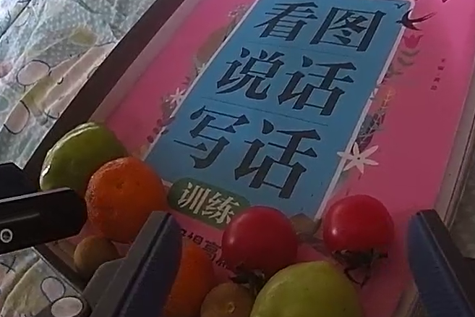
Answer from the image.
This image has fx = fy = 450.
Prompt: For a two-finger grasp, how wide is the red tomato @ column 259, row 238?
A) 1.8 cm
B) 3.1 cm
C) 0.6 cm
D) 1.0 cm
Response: B

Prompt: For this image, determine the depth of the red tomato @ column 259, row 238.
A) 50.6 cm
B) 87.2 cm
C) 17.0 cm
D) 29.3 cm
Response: C

